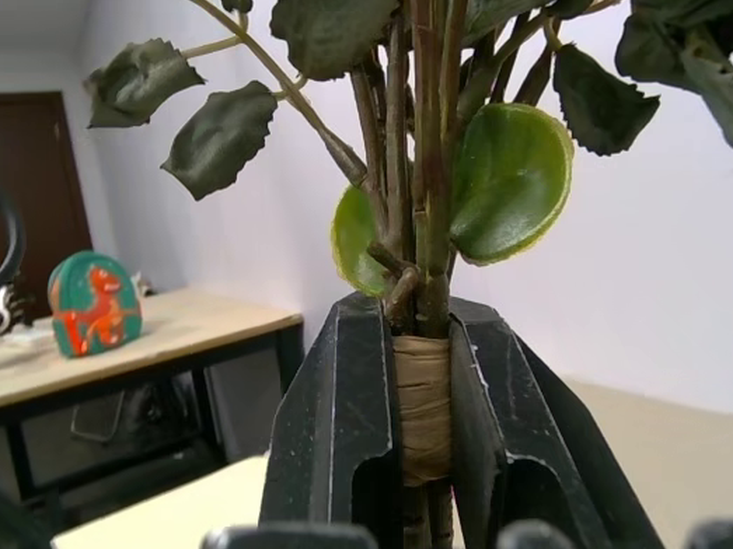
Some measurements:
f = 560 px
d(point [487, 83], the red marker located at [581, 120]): No red marker visible
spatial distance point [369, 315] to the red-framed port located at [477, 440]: No red-framed port in this image
